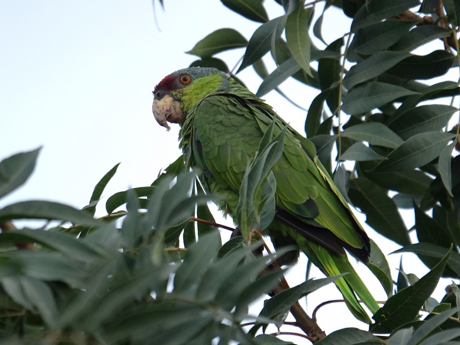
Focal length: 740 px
The true width of the green parrot at pixel (296, 172) is 9.9 cm.
From where the picture was taken, the green parrot at pixel (296, 172) is about 66.4 cm away.
